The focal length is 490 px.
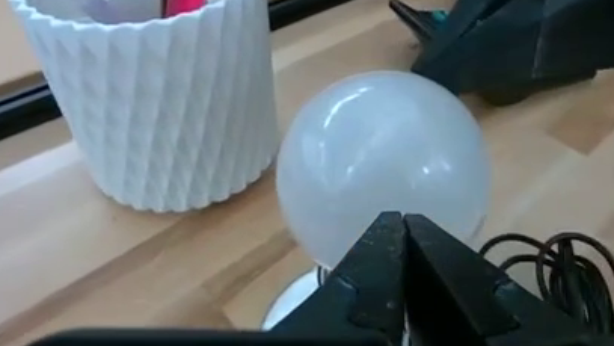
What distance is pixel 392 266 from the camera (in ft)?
0.252

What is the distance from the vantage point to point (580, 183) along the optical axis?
30.1 centimetres

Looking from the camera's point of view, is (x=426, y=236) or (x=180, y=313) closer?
(x=426, y=236)

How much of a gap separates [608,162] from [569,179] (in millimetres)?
37

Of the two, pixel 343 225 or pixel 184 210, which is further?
pixel 184 210

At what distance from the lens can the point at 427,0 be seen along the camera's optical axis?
1.594 feet

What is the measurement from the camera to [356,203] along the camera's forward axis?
0.403 ft

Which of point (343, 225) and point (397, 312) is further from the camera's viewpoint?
point (343, 225)

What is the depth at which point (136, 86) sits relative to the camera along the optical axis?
0.217 meters

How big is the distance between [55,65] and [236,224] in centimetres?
12.0

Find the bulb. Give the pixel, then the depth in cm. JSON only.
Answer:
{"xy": [382, 162], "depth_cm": 12.3}

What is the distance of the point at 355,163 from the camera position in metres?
0.123

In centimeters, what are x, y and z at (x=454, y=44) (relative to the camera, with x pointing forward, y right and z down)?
(13.7, 4.3, -3.7)

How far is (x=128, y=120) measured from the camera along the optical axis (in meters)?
0.231

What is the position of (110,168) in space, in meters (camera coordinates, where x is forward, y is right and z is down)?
(0.261, -0.101, -0.003)

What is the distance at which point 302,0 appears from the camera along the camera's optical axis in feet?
1.504

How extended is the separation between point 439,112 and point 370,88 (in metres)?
0.020

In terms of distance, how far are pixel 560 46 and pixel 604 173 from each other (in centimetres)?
21.1
